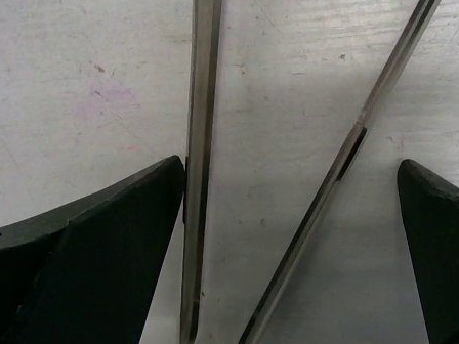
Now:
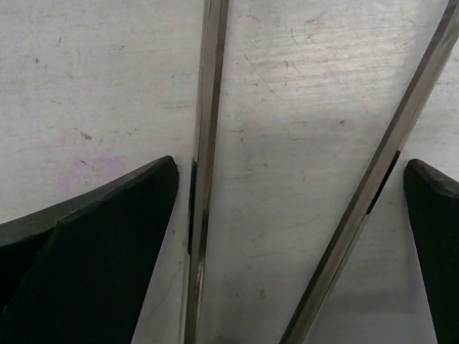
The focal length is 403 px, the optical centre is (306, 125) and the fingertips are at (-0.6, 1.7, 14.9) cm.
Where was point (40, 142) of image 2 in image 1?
[59, 74]
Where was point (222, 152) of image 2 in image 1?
[224, 86]
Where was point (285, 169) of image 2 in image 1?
[285, 104]
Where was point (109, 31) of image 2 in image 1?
out of view
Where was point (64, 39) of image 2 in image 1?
out of view
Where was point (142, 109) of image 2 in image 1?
[149, 42]
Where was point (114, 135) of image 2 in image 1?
[124, 68]
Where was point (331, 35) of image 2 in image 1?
out of view
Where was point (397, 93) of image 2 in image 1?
[399, 28]
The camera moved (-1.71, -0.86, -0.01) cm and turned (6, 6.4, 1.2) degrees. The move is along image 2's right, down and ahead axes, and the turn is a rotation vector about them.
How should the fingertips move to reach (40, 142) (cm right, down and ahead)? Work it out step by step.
Same point in image 1: (59, 74)
Lens distortion: small
Without the rotation = (59, 74) rotated by (-6, -6.4, -1.2) degrees = (-6, 120)
Parallax in x = -6 - 40 = -46 px
Pixels from centre = -6 - 306 = -312 px
Depth = (focal length * move right - pixels from centre * move ahead) / parallax = (403 * (-1.71) - (-312) * (-0.01)) / (-46) = (-689.13 - 3.12) / (-46) = -692.25 / (-46) = 15.0 cm
Right of the camera = (x - centre x) * depth / focal length = (40 - 306) * 15.0 / 403 = -9.9 cm
Down from the camera = (y - centre y) * depth / focal length = (142 - 125) * 15.0 / 403 = 0.6 cm
From the fingertips = (right, down, depth) - fingertips = (-9.9, 0.6, 15.0) - (-0.6, 1.7, 14.9) = (-9.3, -1.1, 0.1) cm
Between the fingers? no
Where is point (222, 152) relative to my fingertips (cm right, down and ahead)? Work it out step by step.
Same point in image 1: (224, 86)
Lens distortion: small
Without the rotation = (224, 86) rotated by (-6, -6.4, -1.2) degrees = (176, 130)
Parallax in x = 176 - 222 = -46 px
Pixels from centre = 176 - 306 = -130 px
Depth = (focal length * move right - pixels from centre * move ahead) / parallax = (403 * (-1.71) - (-130) * (-0.01)) / (-46) = (-689.13 - 1.3) / (-46) = -690.43 / (-46) = 15.0 cm
Right of the camera = (x - centre x) * depth / focal length = (222 - 306) * 15.0 / 403 = -3.1 cm
Down from the camera = (y - centre y) * depth / focal length = (152 - 125) * 15.0 / 403 = 1.0 cm
From the fingertips = (right, down, depth) - fingertips = (-3.1, 1.0, 15.0) - (-0.6, 1.7, 14.9) = (-2.5, -0.7, 0.1) cm
Between the fingers? maybe
